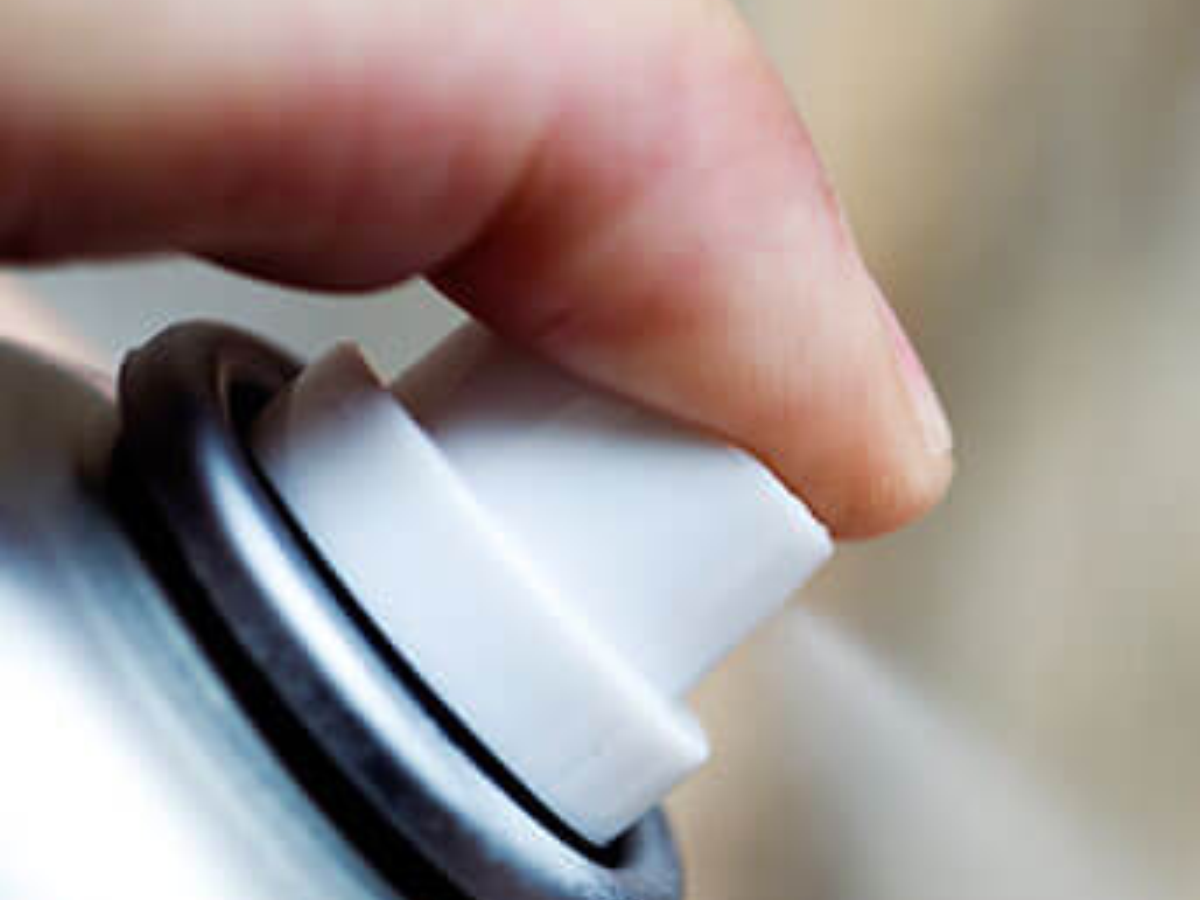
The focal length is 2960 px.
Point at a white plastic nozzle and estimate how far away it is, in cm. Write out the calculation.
Pixel: (537, 558)
Edge pixels: (299, 383), (704, 670)
Span in the image = √((704 − 299)² + (670 − 383)²) = 496 px
Actual span ≈ 2.0 cm
Depth = focal length × actual span ÷ span in the image = 2960 × 2.0 ÷ 496 = 11.9 cm
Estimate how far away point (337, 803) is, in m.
0.116
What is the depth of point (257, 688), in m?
0.116
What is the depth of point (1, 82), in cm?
11.1
